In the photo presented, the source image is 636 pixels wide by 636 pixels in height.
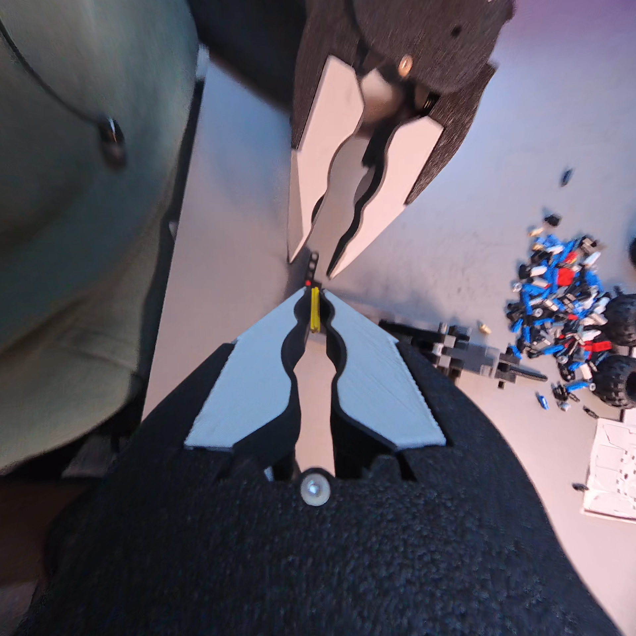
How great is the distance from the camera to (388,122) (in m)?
0.16

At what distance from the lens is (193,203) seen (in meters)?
0.21

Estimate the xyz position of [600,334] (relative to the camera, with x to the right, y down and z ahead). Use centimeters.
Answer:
(30.3, 1.8, 28.7)

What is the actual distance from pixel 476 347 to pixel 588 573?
1.069ft

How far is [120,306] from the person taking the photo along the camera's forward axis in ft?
0.66

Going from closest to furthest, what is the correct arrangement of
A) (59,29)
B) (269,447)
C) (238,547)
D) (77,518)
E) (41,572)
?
(238,547)
(269,447)
(59,29)
(77,518)
(41,572)

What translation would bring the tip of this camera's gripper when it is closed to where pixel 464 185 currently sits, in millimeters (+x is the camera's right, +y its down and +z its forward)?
(142, -113, 105)

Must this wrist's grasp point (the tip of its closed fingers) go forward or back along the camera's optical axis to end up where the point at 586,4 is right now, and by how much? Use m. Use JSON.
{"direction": "forward", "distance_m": 0.124}

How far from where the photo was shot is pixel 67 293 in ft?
0.53

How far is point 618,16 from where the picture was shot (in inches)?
11.21

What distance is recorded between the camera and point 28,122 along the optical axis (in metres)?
0.12

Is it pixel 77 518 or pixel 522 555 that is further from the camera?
pixel 77 518

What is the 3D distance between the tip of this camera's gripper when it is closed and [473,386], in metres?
0.21

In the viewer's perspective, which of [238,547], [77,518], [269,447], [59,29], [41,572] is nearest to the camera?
[238,547]

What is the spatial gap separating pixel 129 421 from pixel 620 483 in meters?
0.52

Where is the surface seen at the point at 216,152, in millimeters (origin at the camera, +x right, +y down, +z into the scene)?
(-81, -133, 214)

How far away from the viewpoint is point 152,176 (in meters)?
0.19

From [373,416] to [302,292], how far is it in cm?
7.3

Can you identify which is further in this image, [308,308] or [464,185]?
[464,185]

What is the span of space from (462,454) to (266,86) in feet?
0.90

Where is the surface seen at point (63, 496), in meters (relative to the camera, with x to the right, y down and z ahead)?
(-0.240, 0.169, 0.252)

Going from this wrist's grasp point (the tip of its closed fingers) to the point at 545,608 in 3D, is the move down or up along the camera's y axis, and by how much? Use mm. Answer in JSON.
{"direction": "down", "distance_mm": 56}

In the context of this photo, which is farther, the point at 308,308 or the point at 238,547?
the point at 308,308

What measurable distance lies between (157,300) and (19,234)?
91 millimetres

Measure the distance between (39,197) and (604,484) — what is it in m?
0.54

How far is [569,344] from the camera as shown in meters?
0.28

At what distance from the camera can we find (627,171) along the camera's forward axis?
0.29m
